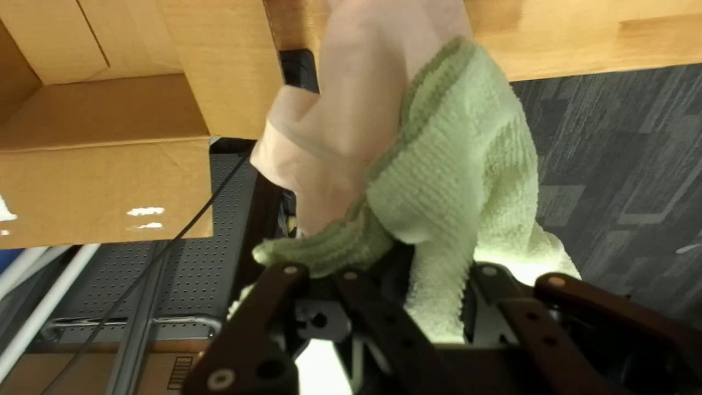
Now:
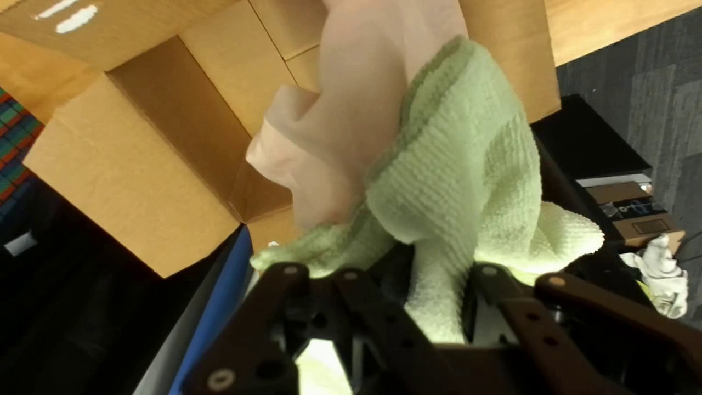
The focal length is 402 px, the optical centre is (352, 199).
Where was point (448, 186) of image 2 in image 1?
moved
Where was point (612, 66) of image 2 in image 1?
hidden
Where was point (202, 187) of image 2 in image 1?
out of view
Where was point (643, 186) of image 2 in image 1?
hidden
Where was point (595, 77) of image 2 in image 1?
hidden
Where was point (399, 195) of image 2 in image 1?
moved
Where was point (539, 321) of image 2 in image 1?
on the gripper
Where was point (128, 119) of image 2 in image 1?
out of view
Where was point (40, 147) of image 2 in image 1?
out of view
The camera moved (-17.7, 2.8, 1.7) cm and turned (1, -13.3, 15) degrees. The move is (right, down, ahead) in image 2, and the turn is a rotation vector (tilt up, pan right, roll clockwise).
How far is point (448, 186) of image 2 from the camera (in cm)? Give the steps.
In image 1: it moved, so can't triangulate
Depth by eye ≈ 13.6 cm
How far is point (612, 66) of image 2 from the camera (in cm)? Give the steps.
In image 1: hidden, so can't triangulate
Depth by eye ≈ 156.2 cm
